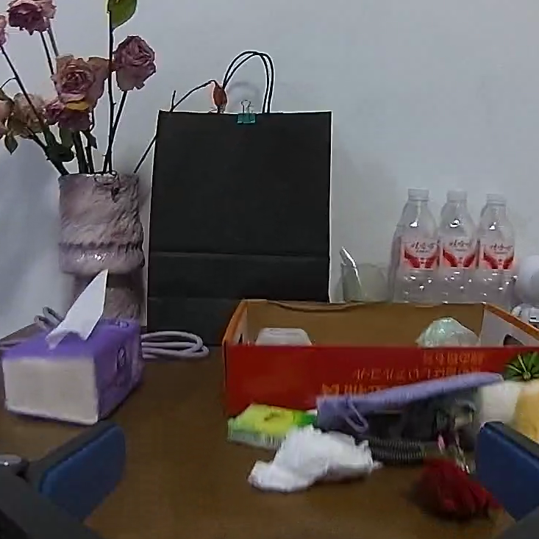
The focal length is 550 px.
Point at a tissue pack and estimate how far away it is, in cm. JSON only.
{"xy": [73, 376], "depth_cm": 44.2}
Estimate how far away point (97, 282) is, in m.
0.534
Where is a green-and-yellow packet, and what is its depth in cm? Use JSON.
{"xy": [268, 424], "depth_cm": 43.0}
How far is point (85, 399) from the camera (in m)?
0.445
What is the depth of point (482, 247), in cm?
80.6
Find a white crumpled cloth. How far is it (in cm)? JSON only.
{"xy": [312, 461], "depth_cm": 36.3}
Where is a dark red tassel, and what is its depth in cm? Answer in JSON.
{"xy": [451, 490], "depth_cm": 31.1}
